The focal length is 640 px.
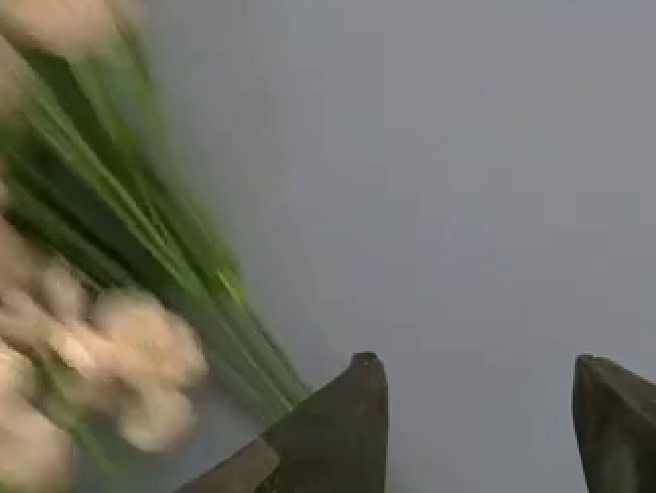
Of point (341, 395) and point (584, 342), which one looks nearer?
point (341, 395)

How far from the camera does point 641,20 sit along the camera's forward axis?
0.199 m

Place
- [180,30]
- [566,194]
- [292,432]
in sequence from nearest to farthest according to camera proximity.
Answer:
[292,432] → [180,30] → [566,194]

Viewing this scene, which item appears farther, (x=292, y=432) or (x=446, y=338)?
(x=446, y=338)

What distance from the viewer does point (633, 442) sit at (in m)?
0.075

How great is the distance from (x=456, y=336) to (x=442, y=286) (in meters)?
0.015

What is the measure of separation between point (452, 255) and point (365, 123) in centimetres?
4.4

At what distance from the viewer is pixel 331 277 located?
174 mm

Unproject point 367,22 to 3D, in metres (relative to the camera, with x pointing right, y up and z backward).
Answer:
(0.012, 0.062, -0.180)

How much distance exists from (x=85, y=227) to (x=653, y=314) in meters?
0.168

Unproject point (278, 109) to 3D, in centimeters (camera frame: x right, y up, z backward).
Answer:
(-1.2, 3.6, -17.3)

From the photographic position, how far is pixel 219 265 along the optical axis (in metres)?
0.167

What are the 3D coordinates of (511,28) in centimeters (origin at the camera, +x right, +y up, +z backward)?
(5.6, 6.6, -18.9)

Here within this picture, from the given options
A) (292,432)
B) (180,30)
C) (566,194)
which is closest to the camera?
(292,432)

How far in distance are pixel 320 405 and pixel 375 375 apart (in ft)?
0.048

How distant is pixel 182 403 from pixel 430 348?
0.221ft

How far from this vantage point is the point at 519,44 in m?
0.189

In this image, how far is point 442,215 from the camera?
0.181 m

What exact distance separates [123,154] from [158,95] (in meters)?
0.019

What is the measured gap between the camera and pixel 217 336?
166mm

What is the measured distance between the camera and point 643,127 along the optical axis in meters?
0.198

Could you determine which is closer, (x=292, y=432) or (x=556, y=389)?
(x=292, y=432)

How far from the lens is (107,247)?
15.7 cm
